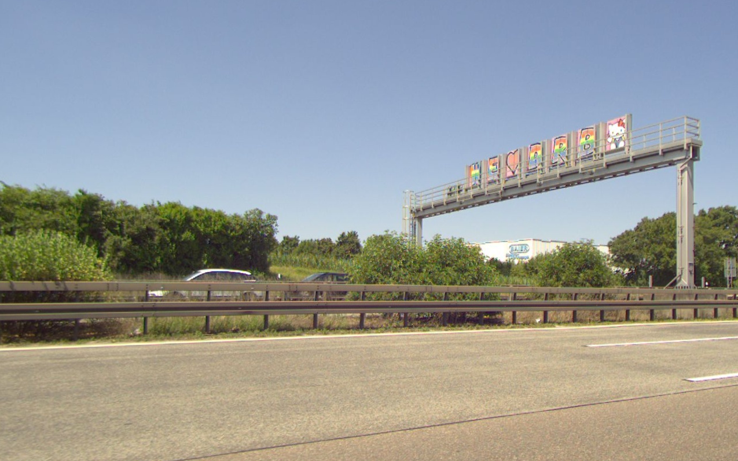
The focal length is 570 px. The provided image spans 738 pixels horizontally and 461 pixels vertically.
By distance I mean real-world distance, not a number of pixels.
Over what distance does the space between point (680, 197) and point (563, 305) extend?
9.78 m

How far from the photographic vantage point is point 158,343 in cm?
1101

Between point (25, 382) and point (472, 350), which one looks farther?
point (472, 350)

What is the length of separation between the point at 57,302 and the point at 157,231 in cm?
2403

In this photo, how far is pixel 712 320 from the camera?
60.4ft

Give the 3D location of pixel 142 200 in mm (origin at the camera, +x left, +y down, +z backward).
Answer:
(13738, -1707, -35426)

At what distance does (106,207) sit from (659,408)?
111ft

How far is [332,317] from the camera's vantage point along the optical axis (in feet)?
49.9

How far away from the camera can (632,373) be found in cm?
842

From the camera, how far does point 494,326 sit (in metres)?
15.3

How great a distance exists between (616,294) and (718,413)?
15.2 metres

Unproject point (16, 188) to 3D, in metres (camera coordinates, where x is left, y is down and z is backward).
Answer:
(19.40, -2.18, -32.49)

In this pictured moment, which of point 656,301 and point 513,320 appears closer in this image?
point 513,320

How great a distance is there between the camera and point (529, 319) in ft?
58.4

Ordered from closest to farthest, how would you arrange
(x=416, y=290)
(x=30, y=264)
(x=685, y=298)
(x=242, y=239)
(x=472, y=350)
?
(x=472, y=350), (x=30, y=264), (x=416, y=290), (x=685, y=298), (x=242, y=239)

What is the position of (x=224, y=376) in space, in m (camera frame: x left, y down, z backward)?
(1.95, 1.91, -7.66)

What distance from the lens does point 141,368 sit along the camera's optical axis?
8.21 meters

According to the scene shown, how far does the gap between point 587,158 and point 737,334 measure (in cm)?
1511

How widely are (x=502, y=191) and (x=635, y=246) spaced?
4924 cm

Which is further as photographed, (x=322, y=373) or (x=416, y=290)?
(x=416, y=290)

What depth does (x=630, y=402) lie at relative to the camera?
642 centimetres

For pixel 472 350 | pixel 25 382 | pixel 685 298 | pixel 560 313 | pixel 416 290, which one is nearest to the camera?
pixel 25 382

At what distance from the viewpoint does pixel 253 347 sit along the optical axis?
10.4 m
